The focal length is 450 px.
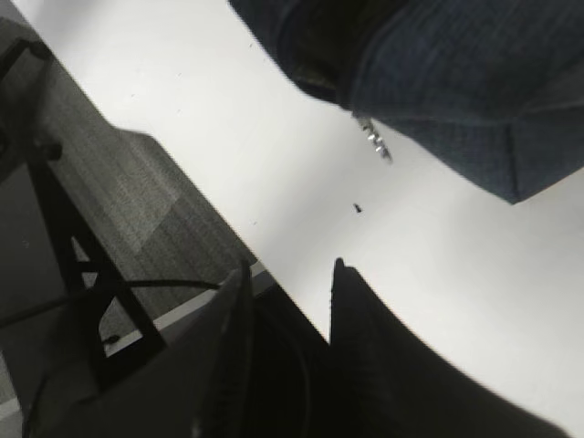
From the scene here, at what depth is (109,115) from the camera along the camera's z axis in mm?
410

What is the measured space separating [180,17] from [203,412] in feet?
1.242

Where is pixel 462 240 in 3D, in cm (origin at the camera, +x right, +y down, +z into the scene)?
(9.6, 2.2, 25.5)

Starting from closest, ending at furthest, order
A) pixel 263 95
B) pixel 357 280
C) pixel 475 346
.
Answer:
pixel 357 280 < pixel 475 346 < pixel 263 95

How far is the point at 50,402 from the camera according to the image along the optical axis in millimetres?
421

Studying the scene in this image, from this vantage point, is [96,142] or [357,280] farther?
[96,142]

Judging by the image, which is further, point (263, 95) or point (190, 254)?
point (190, 254)

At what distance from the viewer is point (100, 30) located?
0.430m

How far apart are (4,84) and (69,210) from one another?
5.975ft

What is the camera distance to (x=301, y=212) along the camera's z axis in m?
0.307

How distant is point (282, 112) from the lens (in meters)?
0.323

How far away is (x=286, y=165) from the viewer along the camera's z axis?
31.7 centimetres

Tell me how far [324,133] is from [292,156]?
0.092ft

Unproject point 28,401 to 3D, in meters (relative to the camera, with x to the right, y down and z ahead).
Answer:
(-0.256, 0.192, 0.434)

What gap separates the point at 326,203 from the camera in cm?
29.9

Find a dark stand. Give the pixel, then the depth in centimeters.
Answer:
(73, 274), 43.5 centimeters

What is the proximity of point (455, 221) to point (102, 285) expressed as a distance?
0.354 metres

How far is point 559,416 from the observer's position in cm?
22.6
